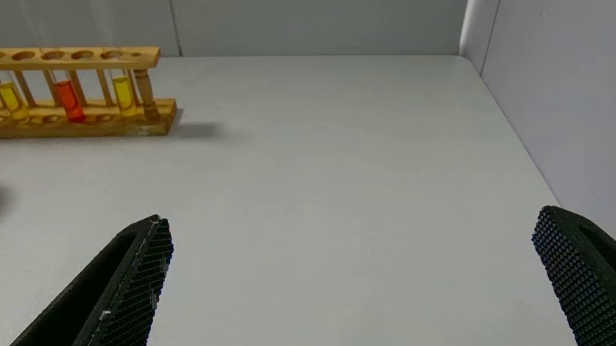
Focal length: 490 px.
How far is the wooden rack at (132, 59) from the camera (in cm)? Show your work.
Physical size: about 9.3 cm
Opposite edges: (3, 48), (3, 137)
Apparent size = 137 - 48 = 89 px
Depth = focal length * physical size / apparent size = 490 * 9.3 / 89 = 51.2 cm
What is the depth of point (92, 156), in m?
0.513
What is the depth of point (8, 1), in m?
0.644
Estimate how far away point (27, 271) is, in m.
0.395
